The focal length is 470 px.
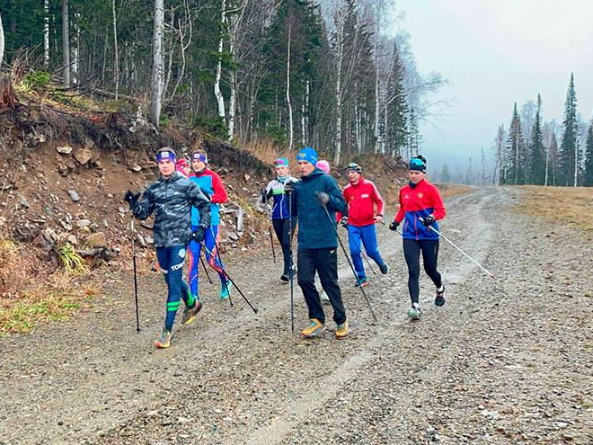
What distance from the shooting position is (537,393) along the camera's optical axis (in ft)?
13.7

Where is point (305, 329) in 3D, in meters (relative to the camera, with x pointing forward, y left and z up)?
(5.79, -0.11, -1.30)

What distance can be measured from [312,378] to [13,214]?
6884 millimetres

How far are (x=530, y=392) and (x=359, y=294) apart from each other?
12.5ft

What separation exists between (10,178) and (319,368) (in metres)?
7.68

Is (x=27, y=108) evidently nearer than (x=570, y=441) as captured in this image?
No

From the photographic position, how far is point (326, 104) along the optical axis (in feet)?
106

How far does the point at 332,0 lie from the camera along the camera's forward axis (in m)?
31.2

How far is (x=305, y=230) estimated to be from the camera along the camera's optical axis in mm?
5683

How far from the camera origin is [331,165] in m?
28.0

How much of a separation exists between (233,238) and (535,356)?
28.5 ft

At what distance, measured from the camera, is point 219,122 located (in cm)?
1655

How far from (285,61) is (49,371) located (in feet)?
78.7

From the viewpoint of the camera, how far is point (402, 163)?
37.6 m

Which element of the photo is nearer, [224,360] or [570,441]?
[570,441]

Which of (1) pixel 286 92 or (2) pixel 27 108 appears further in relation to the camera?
(1) pixel 286 92

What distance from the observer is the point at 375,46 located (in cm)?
3369

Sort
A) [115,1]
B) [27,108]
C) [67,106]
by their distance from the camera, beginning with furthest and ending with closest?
[115,1] > [67,106] > [27,108]

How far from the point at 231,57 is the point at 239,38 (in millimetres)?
4714

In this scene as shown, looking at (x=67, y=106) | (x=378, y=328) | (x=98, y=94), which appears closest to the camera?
(x=378, y=328)

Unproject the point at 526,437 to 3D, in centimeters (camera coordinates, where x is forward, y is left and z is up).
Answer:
(348, -160, -151)

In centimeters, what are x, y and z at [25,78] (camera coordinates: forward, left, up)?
(1121, 668, 355)

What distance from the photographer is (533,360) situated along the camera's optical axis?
4924mm
